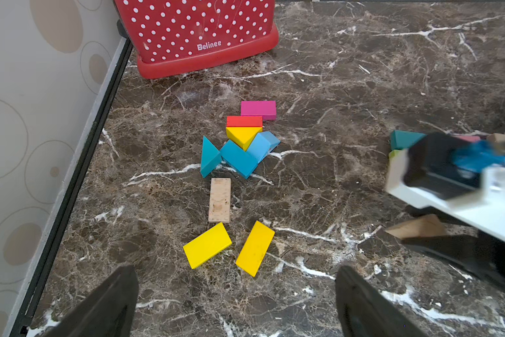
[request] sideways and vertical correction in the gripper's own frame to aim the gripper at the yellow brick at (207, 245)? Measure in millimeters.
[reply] Move 34 mm left and 148 mm down.
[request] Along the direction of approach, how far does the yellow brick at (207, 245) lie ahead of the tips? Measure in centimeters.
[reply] Still 14.9 cm.
